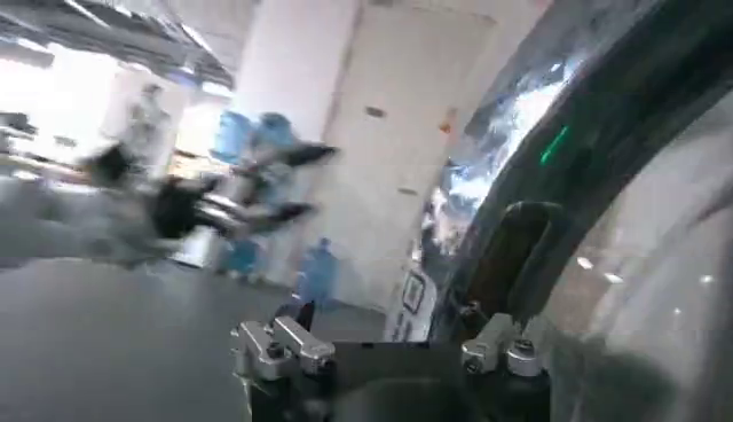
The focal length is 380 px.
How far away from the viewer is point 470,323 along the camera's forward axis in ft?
0.591

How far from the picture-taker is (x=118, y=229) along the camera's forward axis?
335mm

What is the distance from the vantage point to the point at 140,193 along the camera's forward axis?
333 mm
